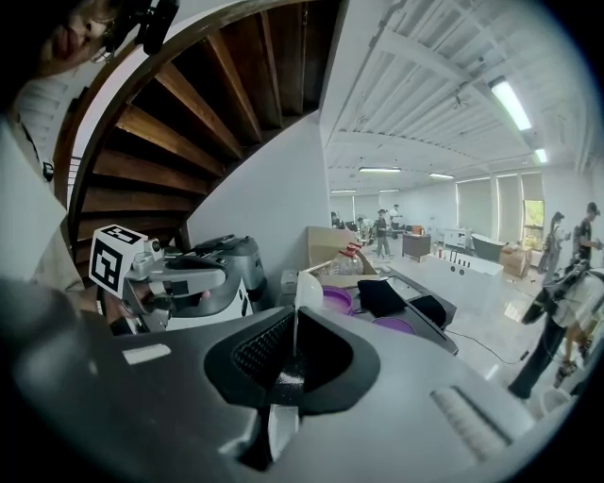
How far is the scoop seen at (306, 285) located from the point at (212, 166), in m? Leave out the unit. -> 1.551
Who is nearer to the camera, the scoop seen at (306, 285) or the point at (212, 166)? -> scoop seen at (306, 285)
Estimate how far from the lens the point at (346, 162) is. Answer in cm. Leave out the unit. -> 331.4
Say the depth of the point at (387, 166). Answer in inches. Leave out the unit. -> 124.1
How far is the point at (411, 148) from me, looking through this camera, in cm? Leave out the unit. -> 217.9
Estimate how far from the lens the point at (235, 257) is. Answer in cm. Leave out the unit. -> 102.1
